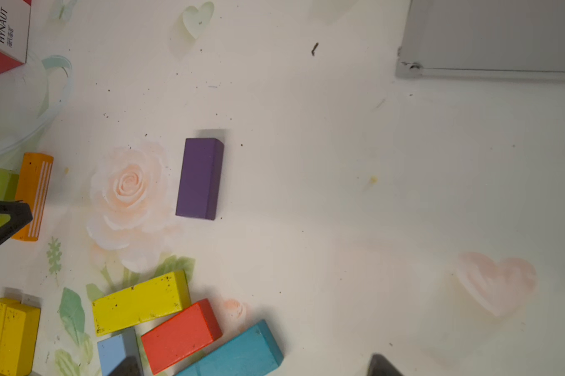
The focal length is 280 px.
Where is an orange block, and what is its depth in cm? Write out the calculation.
Position in the image: (36, 165)
Edges: (15, 193), (45, 199)
Size in the image = √((45 − 15)² + (199 − 193)²) = 31 px
Actual size ≈ 3.2 cm
Depth = focal length × actual size / size in the image = 280 × 3.2 / 31 = 28.9 cm
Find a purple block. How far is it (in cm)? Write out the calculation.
Position in the image: (200, 178)
Edges: (195, 217), (205, 138)
Size in the image = √((205 − 195)² + (217 − 138)²) = 80 px
Actual size ≈ 6.0 cm
Depth = focal length × actual size / size in the image = 280 × 6.0 / 80 = 21.0 cm
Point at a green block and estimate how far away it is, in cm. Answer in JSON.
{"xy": [6, 178], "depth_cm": 30.8}
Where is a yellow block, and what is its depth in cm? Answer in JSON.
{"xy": [158, 298], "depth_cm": 22.3}
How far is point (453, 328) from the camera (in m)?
0.165
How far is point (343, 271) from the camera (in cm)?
19.0
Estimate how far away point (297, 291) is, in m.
0.199
